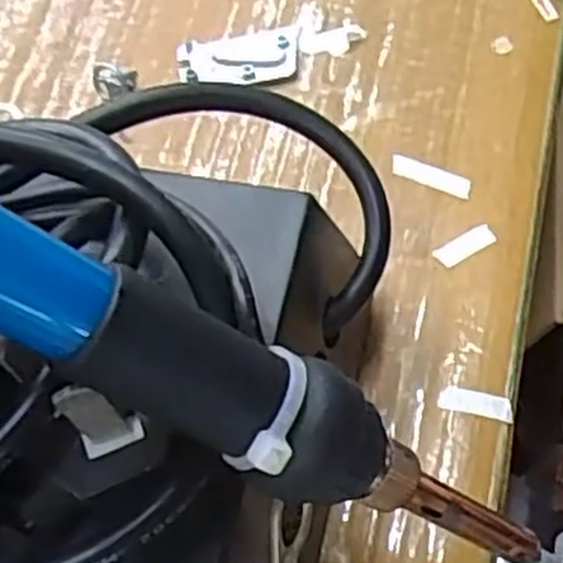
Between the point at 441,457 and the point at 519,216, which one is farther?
the point at 519,216

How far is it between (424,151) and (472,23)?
0.049 meters

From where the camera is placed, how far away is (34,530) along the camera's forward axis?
14.0 cm

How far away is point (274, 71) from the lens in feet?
0.862

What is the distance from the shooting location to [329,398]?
5.29 inches

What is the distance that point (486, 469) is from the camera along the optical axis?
0.650ft

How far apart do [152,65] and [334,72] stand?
0.054m

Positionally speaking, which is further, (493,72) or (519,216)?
(493,72)

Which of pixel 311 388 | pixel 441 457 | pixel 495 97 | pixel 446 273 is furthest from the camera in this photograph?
pixel 495 97

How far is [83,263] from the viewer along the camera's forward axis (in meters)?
0.121

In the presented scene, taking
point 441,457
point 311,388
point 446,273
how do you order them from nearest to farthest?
point 311,388 < point 441,457 < point 446,273

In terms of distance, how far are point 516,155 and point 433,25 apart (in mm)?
52

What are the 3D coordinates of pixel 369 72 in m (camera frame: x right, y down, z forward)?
(0.027, -0.060, 0.260)

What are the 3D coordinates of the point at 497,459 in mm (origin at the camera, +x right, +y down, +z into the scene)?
(53, 43, 200)

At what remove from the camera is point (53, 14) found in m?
0.288

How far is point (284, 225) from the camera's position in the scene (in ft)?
0.581

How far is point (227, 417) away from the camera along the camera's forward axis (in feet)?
0.414

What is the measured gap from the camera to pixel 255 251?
173 mm

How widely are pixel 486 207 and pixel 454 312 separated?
0.034m

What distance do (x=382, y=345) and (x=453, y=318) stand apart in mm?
20

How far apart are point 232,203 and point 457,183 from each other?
84 millimetres

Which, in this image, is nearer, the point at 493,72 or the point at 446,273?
the point at 446,273

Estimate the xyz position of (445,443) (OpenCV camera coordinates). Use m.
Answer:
(0.040, 0.039, 0.201)
